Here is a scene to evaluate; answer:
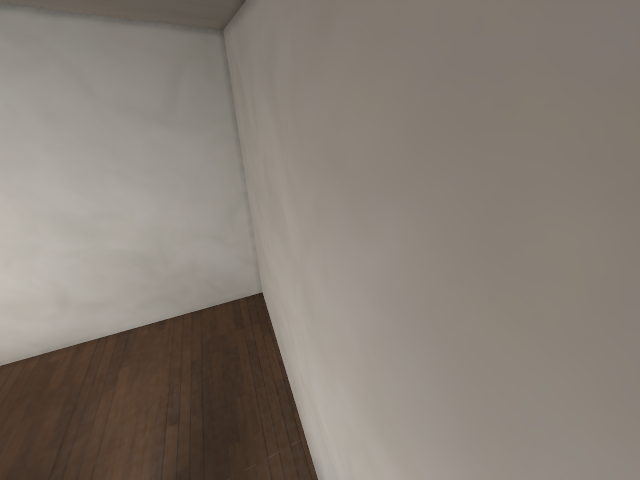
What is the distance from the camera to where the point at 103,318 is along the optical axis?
2.31 metres

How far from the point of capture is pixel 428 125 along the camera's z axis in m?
0.24

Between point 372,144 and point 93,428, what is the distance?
293.8cm

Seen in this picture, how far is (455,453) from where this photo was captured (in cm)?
30.3

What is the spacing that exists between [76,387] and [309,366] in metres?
2.46

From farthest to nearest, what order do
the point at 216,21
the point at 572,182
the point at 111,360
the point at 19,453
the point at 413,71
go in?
the point at 111,360, the point at 19,453, the point at 216,21, the point at 413,71, the point at 572,182

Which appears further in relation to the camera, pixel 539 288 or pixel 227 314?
pixel 227 314

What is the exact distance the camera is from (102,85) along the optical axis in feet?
4.64

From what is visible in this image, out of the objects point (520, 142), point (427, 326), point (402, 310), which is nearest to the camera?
point (520, 142)

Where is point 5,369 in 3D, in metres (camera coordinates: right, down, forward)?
(-2.975, 1.225, 2.129)

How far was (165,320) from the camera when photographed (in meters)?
2.62

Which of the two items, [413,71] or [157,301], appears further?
[157,301]

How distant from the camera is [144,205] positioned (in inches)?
74.12

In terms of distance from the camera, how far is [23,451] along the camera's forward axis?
66.70 inches

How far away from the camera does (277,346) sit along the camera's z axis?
2441 millimetres

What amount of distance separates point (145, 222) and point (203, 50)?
1413 millimetres

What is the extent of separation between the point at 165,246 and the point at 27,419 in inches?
67.36

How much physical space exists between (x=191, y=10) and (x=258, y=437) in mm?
2763

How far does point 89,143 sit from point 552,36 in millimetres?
2279

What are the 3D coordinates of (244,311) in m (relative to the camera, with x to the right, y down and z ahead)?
(-0.930, 0.881, 2.774)

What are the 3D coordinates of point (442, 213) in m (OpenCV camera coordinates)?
(0.135, -0.029, 0.248)

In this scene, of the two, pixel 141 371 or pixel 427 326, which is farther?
pixel 141 371

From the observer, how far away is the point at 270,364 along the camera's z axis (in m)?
2.29
